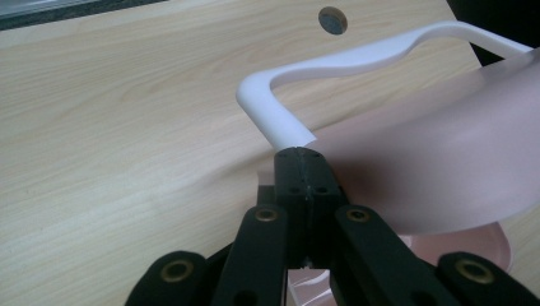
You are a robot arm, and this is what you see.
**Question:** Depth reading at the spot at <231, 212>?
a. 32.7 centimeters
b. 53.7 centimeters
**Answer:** a

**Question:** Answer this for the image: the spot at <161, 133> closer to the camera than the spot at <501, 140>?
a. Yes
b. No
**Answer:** b

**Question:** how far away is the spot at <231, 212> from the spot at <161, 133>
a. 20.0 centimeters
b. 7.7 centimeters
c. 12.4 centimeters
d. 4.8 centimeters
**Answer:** c

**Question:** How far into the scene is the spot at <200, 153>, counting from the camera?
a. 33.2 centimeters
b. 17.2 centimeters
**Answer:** a

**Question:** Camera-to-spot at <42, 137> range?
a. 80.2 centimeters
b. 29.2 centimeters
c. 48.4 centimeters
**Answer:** b

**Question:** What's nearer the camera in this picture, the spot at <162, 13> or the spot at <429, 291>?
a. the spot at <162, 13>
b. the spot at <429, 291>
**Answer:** b

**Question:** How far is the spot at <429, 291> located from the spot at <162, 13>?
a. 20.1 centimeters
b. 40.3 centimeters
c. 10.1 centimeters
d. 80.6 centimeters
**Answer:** b

